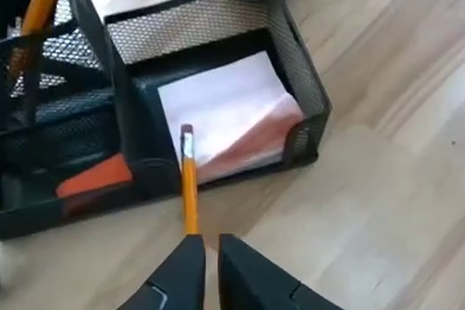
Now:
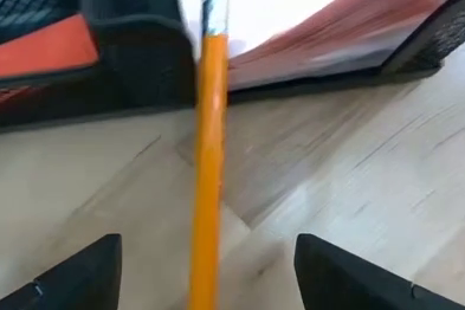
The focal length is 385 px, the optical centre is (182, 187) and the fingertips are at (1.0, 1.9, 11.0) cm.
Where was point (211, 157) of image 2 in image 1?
[193, 217]
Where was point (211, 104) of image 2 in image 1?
[189, 193]
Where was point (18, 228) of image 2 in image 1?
[93, 274]
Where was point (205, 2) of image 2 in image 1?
[181, 143]
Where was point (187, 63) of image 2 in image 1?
[177, 172]
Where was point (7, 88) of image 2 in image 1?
[83, 197]
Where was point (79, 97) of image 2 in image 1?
[122, 196]
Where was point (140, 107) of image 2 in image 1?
[155, 197]
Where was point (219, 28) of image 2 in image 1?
[189, 155]
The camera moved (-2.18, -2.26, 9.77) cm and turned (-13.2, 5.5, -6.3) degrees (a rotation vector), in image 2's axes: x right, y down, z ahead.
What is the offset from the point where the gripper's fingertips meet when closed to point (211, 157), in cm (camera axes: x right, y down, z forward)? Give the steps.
Same point in image 1: (193, 217)
Lens distortion: small
Corrected for the turn = (193, 217) rotated by (13.2, -5.5, 6.3) degrees = (157, 127)
Parallax in x = 157 - 211 = -54 px
Pixels from centre = 157 - 182 = -25 px
Depth = (focal length * move right - pixels from centre * move ahead) / parallax = (385 * (-2.18) - (-25) * 9.77) / (-54) = (-839.3 - (-244.25)) / (-54) = -595.05 / (-54) = 11.0 cm
Right of the camera = (x - centre x) * depth / focal length = (211 - 182) * 11.0 / 385 = 0.8 cm
Down from the camera = (y - centre y) * depth / focal length = (157 - 187) * 11.0 / 385 = -0.9 cm
Offset = (right, down, depth) - fingertips = (0.8, -0.9, 11.0) - (1.0, 1.9, 11.0) = (-0.2, -2.8, 0.0) cm
If I closed now, would that point be between the fingertips? no
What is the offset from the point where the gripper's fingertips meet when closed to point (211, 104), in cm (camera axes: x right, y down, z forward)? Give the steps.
Same point in image 1: (189, 193)
Lens distortion: small
Corrected for the turn = (189, 193) rotated by (13.2, -5.5, 6.3) degrees = (156, 102)
Parallax in x = 156 - 211 = -55 px
Pixels from centre = 156 - 182 = -26 px
Depth = (focal length * move right - pixels from centre * move ahead) / parallax = (385 * (-2.18) - (-26) * 9.77) / (-55) = (-839.3 - (-254.02)) / (-55) = -585.28 / (-55) = 10.6 cm
Right of the camera = (x - centre x) * depth / focal length = (211 - 182) * 10.6 / 385 = 0.8 cm
Down from the camera = (y - centre y) * depth / focal length = (104 - 187) * 10.6 / 385 = -2.3 cm
Offset = (right, down, depth) - fingertips = (0.8, -2.3, 10.6) - (1.0, 1.9, 11.0) = (-0.2, -4.2, -0.4) cm
If I closed now, would that point be between the fingertips? no
